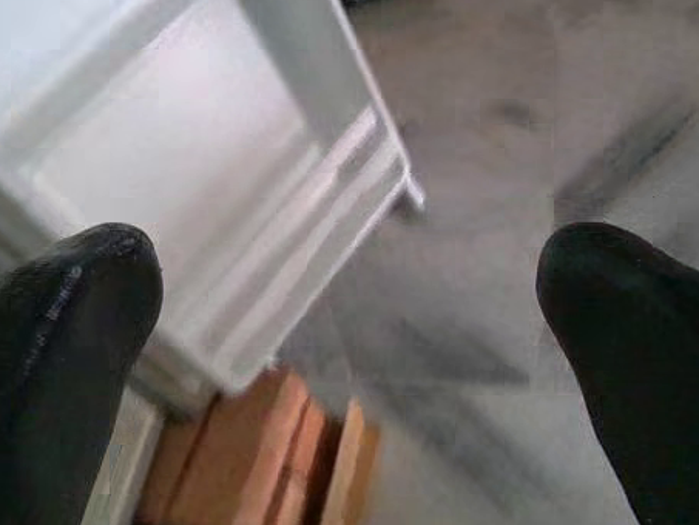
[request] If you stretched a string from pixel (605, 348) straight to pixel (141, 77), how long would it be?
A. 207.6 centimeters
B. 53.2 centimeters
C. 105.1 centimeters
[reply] B
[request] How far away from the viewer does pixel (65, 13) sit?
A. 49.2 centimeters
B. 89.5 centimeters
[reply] A
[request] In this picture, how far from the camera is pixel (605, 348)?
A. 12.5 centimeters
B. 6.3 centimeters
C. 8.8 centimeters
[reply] C
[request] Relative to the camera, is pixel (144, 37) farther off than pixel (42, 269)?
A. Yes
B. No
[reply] A
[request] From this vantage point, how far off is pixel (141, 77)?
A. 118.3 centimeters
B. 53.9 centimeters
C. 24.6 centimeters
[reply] B
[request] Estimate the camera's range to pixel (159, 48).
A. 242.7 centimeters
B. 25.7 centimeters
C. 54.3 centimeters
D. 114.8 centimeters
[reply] C
